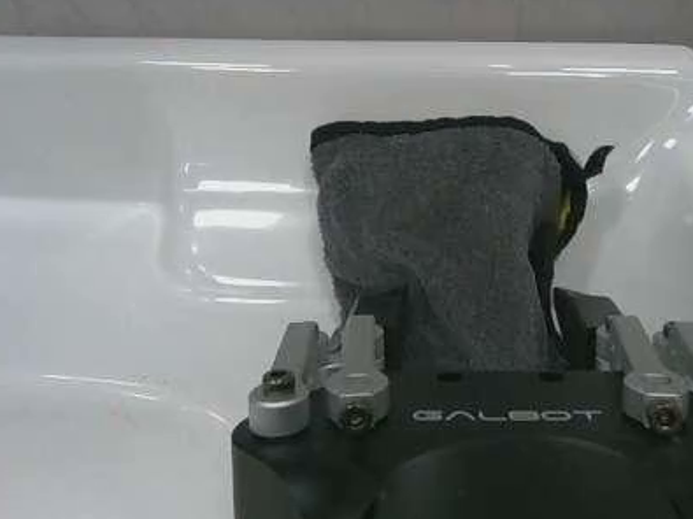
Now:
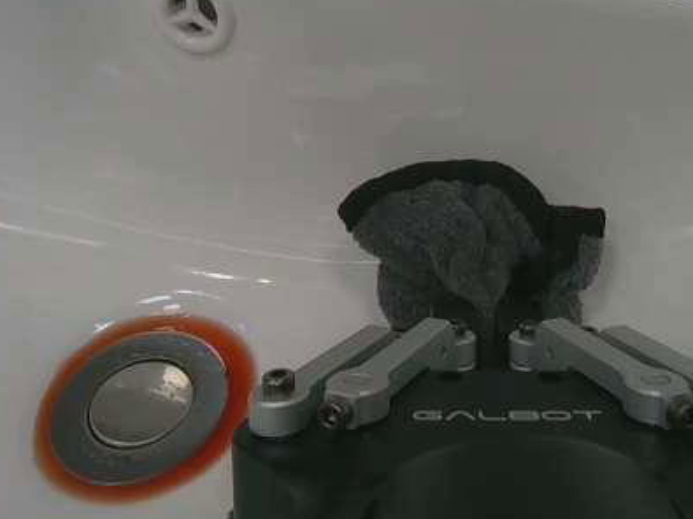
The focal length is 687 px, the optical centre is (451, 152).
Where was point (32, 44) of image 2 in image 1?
out of view
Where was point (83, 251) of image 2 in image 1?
out of view
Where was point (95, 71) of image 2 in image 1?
out of view
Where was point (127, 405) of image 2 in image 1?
out of view
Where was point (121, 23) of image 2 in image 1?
out of view
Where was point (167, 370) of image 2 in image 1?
out of view
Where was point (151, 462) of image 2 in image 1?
out of view
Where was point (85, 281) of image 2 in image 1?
out of view
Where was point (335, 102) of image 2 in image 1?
out of view
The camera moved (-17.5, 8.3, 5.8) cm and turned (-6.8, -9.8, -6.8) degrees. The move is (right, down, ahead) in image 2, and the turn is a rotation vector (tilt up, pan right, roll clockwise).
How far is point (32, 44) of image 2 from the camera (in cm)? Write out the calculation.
Same point in image 1: out of view, so can't triangulate
Depth by eye ≈ 23.0 cm
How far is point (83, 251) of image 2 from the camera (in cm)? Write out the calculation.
Same point in image 1: out of view, so can't triangulate
Depth by eye ≈ 25.3 cm
